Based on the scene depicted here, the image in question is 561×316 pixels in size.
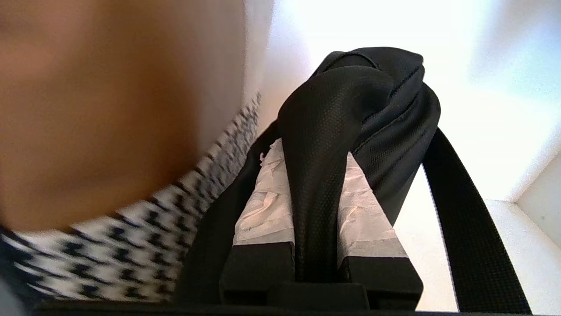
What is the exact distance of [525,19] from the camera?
1.524 ft

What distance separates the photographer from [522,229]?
0.551m

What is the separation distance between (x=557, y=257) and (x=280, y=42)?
0.623 meters

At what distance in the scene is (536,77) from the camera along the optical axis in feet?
1.711

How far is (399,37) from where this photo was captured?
1.596 feet

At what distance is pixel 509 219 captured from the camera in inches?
22.54

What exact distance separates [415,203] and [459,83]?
0.799ft

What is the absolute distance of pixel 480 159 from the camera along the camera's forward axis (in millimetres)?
602

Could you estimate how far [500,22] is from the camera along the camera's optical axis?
467 mm

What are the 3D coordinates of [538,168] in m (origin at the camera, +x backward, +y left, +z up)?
(-0.608, -0.558, -0.017)

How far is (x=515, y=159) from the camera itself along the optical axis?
0.602 metres

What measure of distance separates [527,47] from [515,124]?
159mm

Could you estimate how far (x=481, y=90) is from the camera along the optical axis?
541 millimetres

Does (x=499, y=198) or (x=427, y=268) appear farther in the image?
(x=499, y=198)

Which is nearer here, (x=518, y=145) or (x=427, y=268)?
(x=427, y=268)

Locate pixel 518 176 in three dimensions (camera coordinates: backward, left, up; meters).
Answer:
(-0.613, -0.518, -0.033)

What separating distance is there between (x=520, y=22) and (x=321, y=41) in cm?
33.0

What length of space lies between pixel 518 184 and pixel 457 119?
0.765ft

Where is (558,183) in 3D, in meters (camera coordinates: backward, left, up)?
(-0.600, -0.592, -0.048)

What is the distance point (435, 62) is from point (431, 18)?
0.079 meters
